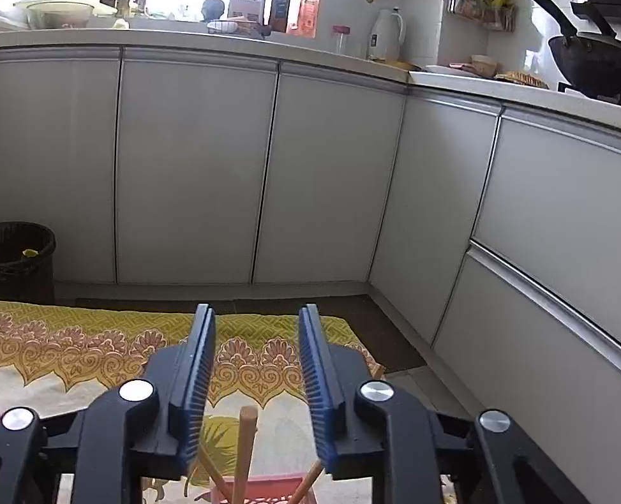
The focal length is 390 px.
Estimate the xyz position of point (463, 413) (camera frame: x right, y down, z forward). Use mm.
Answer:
(408, 423, 920)

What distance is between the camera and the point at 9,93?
0.700 metres

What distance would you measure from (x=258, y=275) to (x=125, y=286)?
1.312ft

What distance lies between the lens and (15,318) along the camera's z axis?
1.512 feet

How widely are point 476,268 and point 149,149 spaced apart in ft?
2.791

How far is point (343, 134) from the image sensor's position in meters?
1.078

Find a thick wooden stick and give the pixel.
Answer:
(244, 467)

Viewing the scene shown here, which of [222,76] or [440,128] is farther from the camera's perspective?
[440,128]

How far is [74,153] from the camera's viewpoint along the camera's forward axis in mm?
834

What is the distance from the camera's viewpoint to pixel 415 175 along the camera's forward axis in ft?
3.579

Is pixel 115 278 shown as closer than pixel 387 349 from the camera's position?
Yes

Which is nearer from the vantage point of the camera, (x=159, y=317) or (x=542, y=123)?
(x=159, y=317)

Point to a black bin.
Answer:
(6, 260)

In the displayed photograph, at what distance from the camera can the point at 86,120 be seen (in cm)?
81.3

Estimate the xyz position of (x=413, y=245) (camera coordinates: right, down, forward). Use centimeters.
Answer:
(29.7, -1.6, 111.2)

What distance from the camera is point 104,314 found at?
0.536 meters

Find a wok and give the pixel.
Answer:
[605, 66]

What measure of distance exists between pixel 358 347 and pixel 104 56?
2.785 ft

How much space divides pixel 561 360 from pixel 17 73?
53.75 inches

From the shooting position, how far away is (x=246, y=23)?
122.5cm
